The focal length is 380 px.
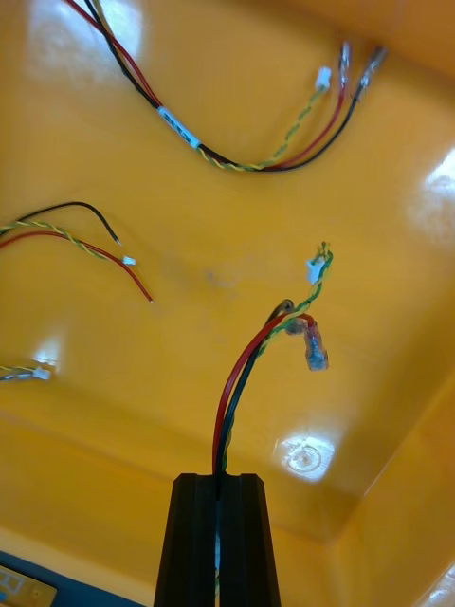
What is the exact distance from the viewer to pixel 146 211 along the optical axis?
192mm

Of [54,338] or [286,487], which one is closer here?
[54,338]

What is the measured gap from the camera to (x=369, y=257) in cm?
19.1

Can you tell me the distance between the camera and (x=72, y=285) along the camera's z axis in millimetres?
208

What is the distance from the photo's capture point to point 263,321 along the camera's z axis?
0.206 meters

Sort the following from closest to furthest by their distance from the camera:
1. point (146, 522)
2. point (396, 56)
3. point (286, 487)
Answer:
point (396, 56) < point (146, 522) < point (286, 487)

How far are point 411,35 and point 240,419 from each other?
0.208m

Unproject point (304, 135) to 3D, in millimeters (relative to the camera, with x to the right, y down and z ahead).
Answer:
(40, -79, 174)

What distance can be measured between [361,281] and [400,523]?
133mm

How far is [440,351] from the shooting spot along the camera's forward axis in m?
0.204

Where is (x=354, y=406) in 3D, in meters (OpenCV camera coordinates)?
(0.079, 0.061, 0.219)

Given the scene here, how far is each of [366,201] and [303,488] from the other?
18.1cm

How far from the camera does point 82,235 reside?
0.199 meters

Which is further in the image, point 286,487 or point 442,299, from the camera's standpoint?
point 286,487

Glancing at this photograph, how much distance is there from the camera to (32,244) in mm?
203

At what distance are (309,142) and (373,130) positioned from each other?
0.098 ft

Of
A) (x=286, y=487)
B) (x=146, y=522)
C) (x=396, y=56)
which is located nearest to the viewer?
(x=396, y=56)

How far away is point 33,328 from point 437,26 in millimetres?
247

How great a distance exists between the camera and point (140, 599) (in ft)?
0.616

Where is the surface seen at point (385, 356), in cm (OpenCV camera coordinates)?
(9.2, 2.9, 20.7)

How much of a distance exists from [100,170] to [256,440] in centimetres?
17.9

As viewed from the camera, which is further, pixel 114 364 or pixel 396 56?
pixel 114 364

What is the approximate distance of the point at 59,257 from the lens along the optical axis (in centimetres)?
20.4
